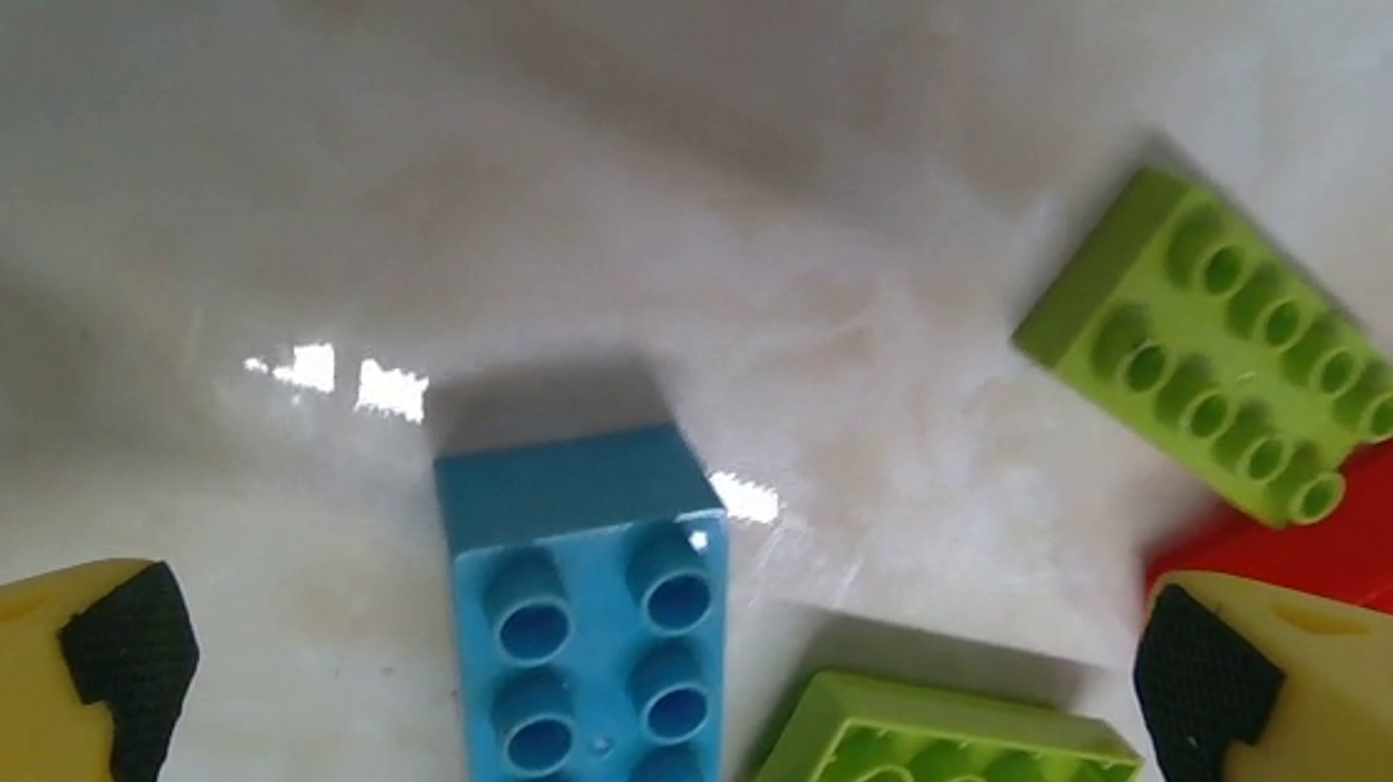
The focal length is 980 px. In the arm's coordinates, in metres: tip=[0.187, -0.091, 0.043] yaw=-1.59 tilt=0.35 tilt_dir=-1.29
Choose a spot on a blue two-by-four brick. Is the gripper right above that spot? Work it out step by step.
Blue two-by-four brick: at (589, 651)
Spot straight below the gripper: (610, 516)
Gap right in the picture: about -0.003 m
Gap up in the picture: about -0.017 m
Picture right, in the arm's axes = (cos(yaw), sin(yaw)) = (cos(-1.59), sin(-1.59)) = (-0.019, -1.000)
Picture up, in the arm's axes = (-sin(yaw), cos(yaw)) = (1.000, -0.019)
Move = gap right * picture right + gap up * picture up = -0.003 * (-0.019, -1.000) + (-0.017) * (1.000, -0.019) = (-0.017, 0.003) m
New position = tip + move = (0.187, -0.091) + (-0.017, 0.003) = (0.170, -0.088) m
Length of the move = sqrt((-0.017)^2 + 0.003^2) = 0.017 m
Lined up (within 0.02 m)? 0.017 < 0.02, so yes
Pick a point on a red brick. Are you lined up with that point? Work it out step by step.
Red brick: at (1366, 524)
Spot straight below the gripper: (610, 516)
Gap right in the picture: about 0.127 m
Gap up in the picture: about -0.029 m
Picture right, in the arm's axes = (cos(yaw), sin(yaw)) = (cos(-1.59), sin(-1.59)) = (-0.019, -1.000)
Picture up, in the arm's axes = (-sin(yaw), cos(yaw)) = (1.000, -0.019)
Move = gap right * picture right + gap up * picture up = 0.127 * (-0.019, -1.000) + (-0.029) * (1.000, -0.019) = (-0.031, -0.126) m
New position = tip + move = (0.187, -0.091) + (-0.031, -0.126) = (0.156, -0.217) m
Length of the move = sqrt((-0.031)^2 + (-0.126)^2) = 0.130 m
Lined up (within 0.02 m)? 0.130 >= 0.02, so no
